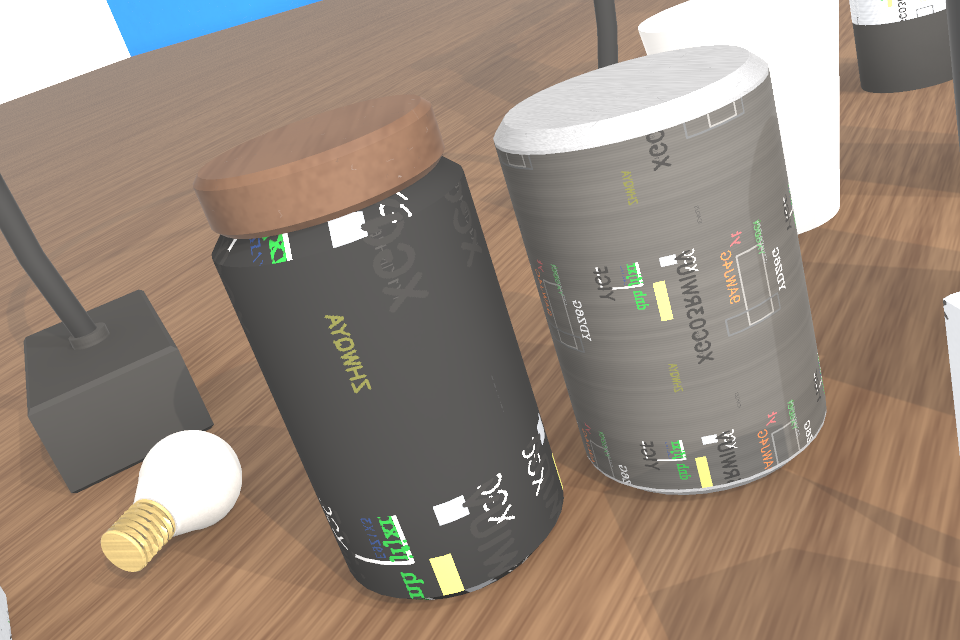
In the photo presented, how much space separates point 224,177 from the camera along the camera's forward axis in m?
0.212

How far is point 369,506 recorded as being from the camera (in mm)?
238

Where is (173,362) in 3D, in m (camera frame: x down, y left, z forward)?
(0.017, 0.126, 0.384)

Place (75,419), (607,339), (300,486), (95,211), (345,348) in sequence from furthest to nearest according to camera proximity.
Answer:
(95,211), (75,419), (300,486), (607,339), (345,348)

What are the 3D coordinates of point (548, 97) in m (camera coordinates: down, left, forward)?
(-0.063, -0.019, 0.263)

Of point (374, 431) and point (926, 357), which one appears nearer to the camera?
point (374, 431)

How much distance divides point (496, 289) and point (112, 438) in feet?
0.705

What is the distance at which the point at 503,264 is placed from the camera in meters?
0.475

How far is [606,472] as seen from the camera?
0.904ft

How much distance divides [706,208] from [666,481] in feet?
0.261

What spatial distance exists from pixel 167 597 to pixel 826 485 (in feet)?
0.660

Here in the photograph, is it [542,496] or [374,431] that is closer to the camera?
[374,431]

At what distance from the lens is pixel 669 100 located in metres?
0.219

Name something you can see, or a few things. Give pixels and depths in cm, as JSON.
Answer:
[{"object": "bulb", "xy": [174, 496], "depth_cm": 30.4}, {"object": "jar", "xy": [386, 344], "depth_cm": 21.8}]

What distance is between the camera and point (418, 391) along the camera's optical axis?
0.734 ft

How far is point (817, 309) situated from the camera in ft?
1.109

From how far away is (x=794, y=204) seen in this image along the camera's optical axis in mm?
395

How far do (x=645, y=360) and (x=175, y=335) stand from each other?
357 millimetres
